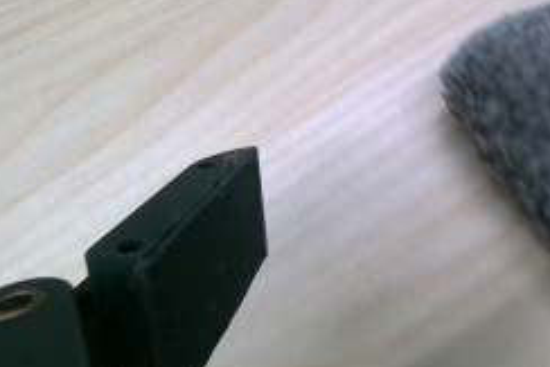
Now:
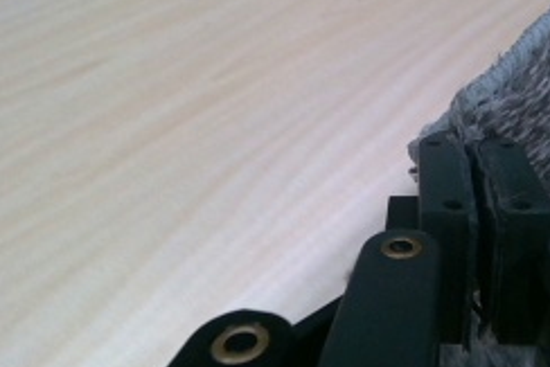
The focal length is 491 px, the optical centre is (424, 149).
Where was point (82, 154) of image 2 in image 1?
out of view
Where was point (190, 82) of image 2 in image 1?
out of view
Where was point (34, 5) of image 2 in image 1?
out of view
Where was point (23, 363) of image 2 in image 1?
[71, 150]
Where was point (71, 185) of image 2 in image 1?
out of view
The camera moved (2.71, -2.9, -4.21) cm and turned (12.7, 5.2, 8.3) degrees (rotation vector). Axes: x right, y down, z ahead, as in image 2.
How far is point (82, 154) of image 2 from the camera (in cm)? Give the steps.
Same point in image 1: out of view, so can't triangulate
Estimated depth ≈ 22.8 cm
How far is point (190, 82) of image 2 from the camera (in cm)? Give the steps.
Same point in image 1: out of view, so can't triangulate
Estimated depth ≈ 25.8 cm
